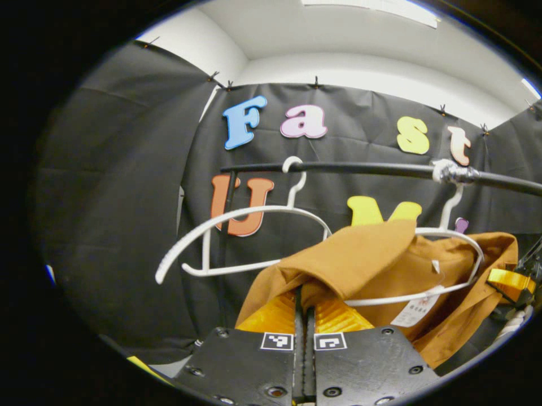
In this image, the depth of the spot at pixel (388,84) is roughly 68.5 cm.
Measured from the camera, the spot at pixel (315,144) is 71.6 cm away.
From the lens, the black rail located at (363,168) is about 19.8 cm away.
In camera coordinates, the brown coat located at (380,265) has a depth of 10.4 cm.
The spot at pixel (389,277) has a depth from the camera of 13.7 cm.
